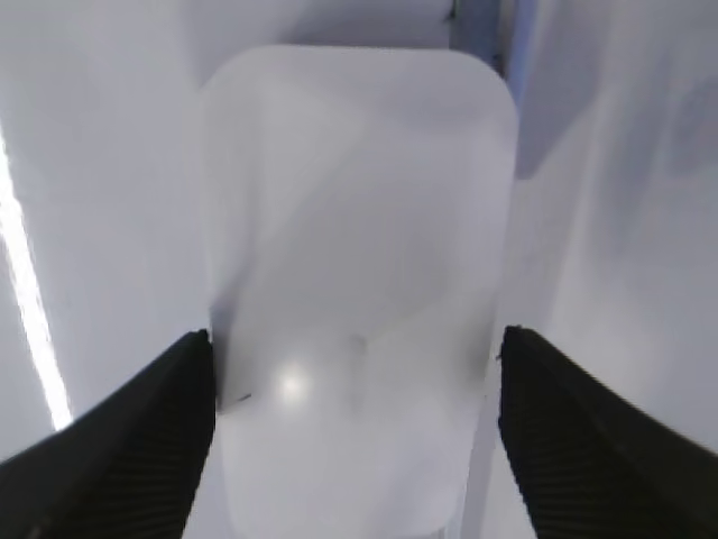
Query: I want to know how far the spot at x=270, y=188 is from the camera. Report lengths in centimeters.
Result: Looks like 10.0 cm.
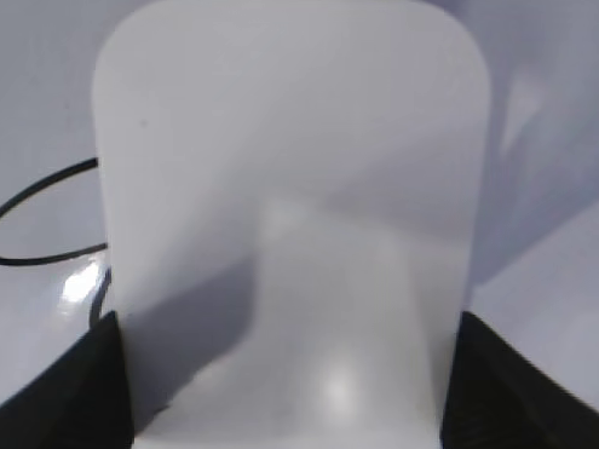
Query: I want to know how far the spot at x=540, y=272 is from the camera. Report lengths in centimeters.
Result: Looks like 14.6 cm.
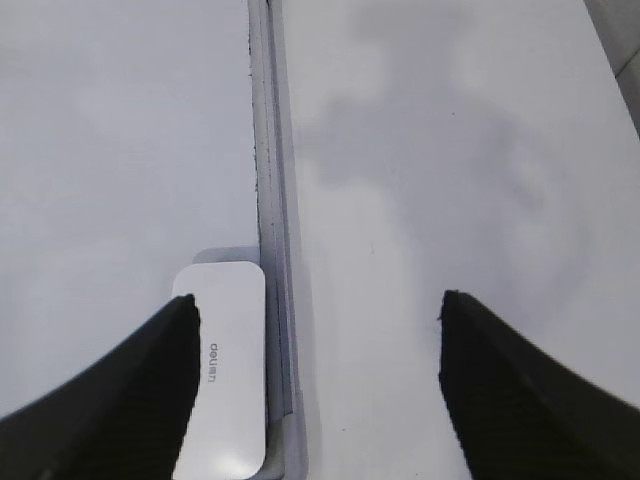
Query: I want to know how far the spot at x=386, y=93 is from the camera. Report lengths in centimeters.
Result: Looks like 42.5 cm.
